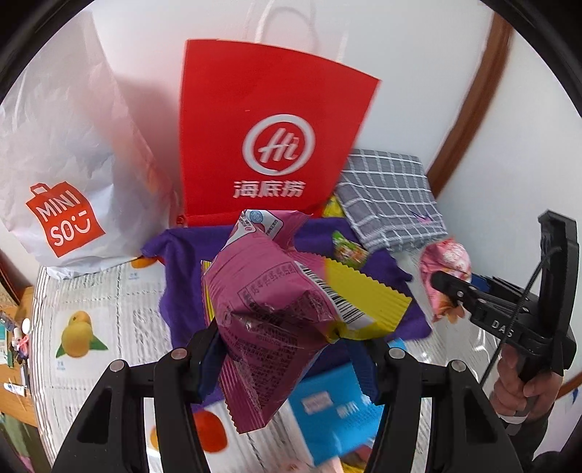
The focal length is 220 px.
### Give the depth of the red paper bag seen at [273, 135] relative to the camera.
Roughly 225mm from the viewpoint.

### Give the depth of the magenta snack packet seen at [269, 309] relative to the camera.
Roughly 81mm from the viewpoint.

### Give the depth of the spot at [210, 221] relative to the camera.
Roughly 296mm from the viewpoint.

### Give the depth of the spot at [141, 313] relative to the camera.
Roughly 227mm from the viewpoint.

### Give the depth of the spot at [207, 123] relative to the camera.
Roughly 188mm from the viewpoint.

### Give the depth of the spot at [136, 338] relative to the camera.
Roughly 206mm from the viewpoint.

